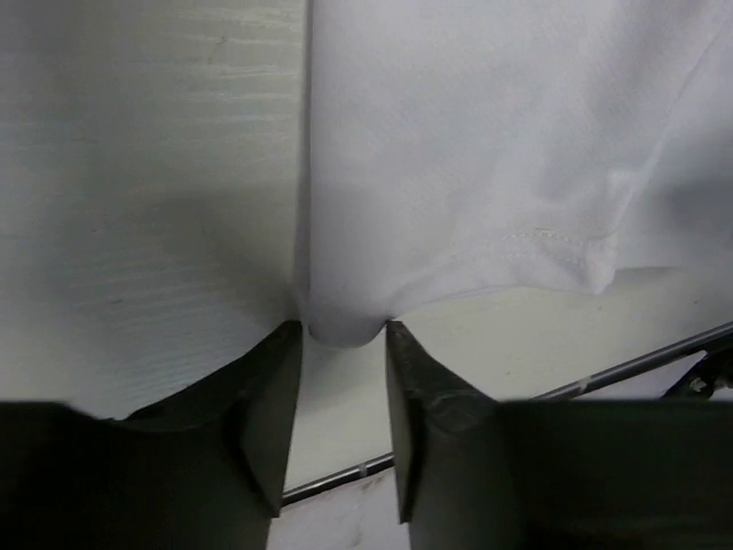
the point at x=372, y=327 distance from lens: 16 cm.
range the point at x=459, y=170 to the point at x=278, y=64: 6 cm.
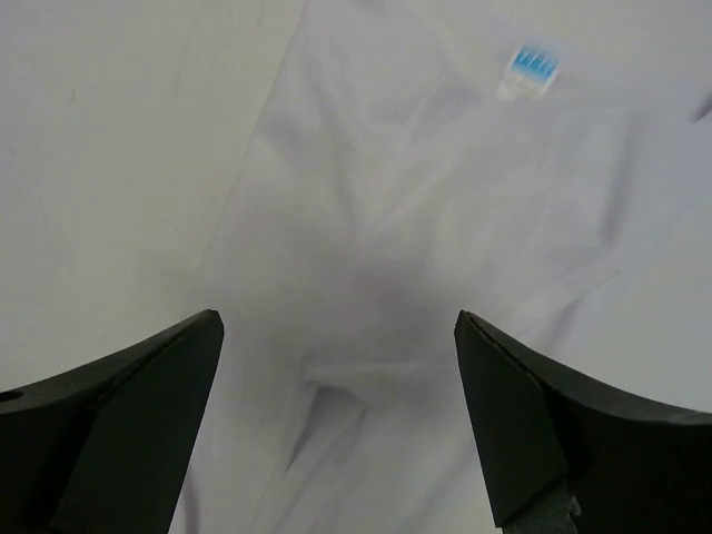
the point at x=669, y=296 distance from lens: 24 cm.
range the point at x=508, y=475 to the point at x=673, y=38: 24 cm.
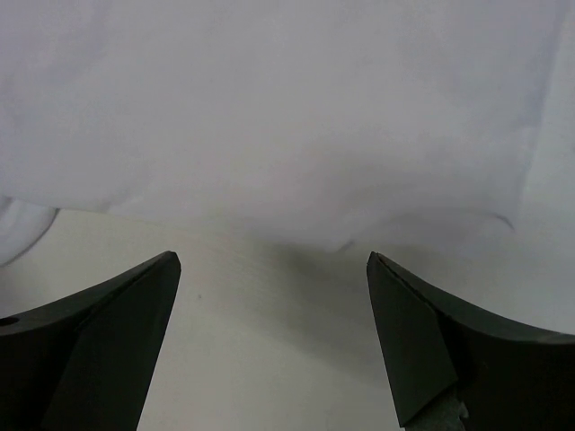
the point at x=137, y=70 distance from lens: 25 cm.
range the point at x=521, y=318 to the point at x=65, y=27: 37 cm.
